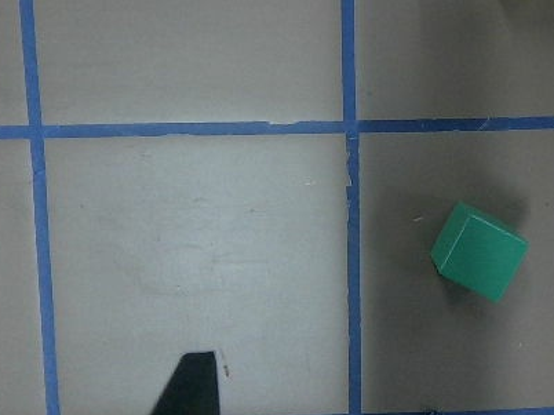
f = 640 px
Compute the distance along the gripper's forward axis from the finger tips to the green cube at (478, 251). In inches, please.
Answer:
Roughly 11.5 inches
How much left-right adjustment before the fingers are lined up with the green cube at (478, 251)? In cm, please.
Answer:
7.2 centimetres to the right
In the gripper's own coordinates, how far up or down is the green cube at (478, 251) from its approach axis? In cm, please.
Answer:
6.0 centimetres down
